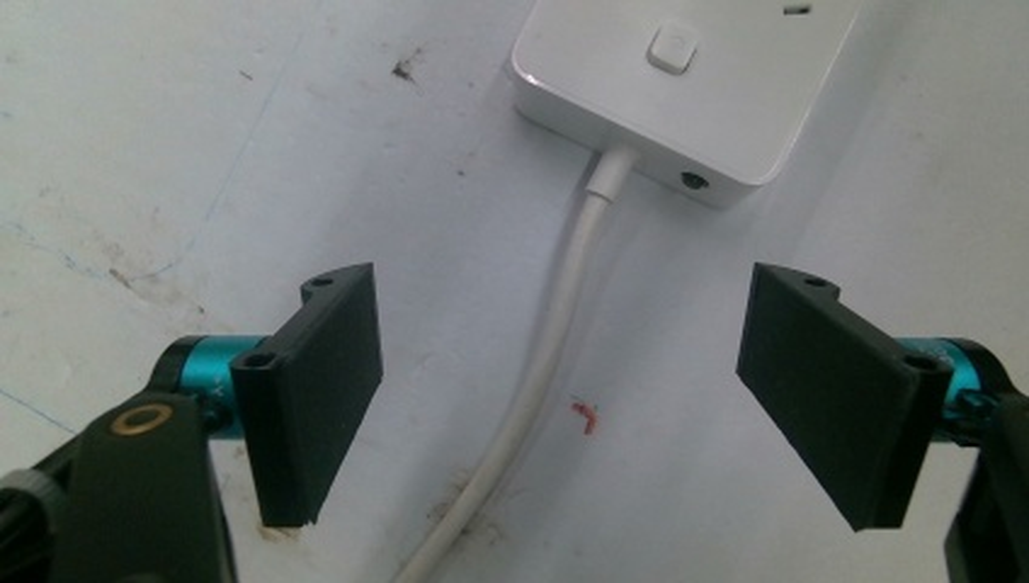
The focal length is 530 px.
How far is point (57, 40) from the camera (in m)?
0.196
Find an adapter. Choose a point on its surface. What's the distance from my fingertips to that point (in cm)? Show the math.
Where the fingertips would meet: at (562, 321), depth ≈ 11.2 cm
Adapter: at (683, 78), depth ≈ 15.1 cm
Forward = object depth - fingertip depth = 15.1 - 11.2 = 3.9 cm
Right of the fingertips ≈ 3.9 cm
Down from the fingertips ≈ -6.8 cm
Total distance = √(forward² + right² + down²) = √(3.9² + 3.9² + (-6.8)²) = 8.8 cm
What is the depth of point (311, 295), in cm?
9.5
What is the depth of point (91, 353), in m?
0.186
